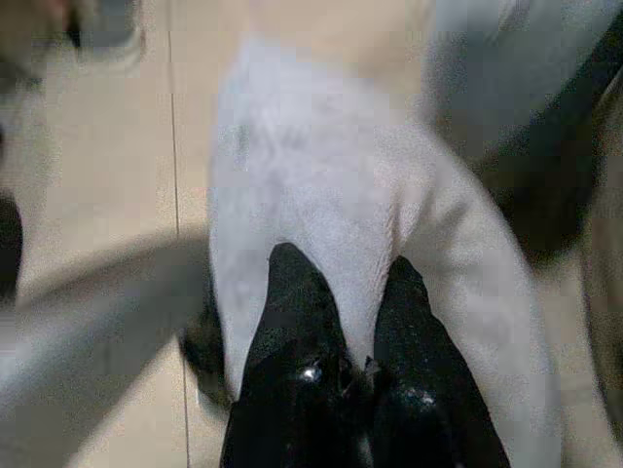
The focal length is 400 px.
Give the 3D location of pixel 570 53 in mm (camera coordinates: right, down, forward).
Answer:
(157, -110, 241)

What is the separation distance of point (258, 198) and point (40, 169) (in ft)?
3.935

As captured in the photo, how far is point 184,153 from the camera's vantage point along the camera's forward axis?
2.862 feet

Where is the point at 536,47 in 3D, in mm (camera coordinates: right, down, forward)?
(131, -109, 231)

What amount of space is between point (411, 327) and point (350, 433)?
0.061 ft

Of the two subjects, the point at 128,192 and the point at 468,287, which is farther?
the point at 128,192

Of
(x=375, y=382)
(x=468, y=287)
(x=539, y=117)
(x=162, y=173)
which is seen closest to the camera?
(x=375, y=382)

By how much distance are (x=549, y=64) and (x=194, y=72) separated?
87.7 centimetres

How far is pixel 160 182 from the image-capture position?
87.0cm

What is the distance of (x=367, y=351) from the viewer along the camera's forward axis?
65 mm

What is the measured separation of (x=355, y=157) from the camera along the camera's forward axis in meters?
0.098

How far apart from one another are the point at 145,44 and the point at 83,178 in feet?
1.369

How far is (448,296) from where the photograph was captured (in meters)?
0.113

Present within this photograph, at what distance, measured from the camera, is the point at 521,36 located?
0.222m

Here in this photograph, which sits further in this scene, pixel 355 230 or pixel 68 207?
pixel 68 207

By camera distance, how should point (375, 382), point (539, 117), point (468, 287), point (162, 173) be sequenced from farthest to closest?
point (162, 173)
point (539, 117)
point (468, 287)
point (375, 382)

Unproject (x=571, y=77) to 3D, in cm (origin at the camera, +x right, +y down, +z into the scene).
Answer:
(17.1, -10.2, 26.0)

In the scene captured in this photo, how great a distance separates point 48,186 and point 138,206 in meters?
0.340

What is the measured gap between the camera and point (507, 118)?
11.60 inches

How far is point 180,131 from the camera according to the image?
902 millimetres

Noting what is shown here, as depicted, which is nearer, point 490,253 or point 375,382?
point 375,382

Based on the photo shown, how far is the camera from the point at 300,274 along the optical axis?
0.071 meters

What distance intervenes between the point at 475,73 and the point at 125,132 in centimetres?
92.5
